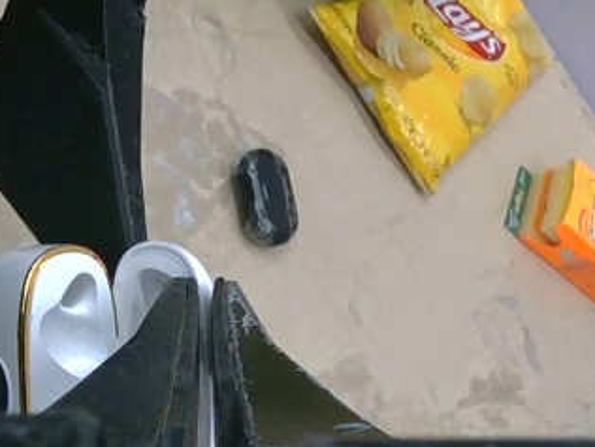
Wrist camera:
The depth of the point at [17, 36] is 6.4 in.
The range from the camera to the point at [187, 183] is 19.0 in.
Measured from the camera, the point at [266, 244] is 19.4 in away.
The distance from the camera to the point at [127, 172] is 6.4 in.
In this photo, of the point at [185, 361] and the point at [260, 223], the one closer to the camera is the point at [185, 361].
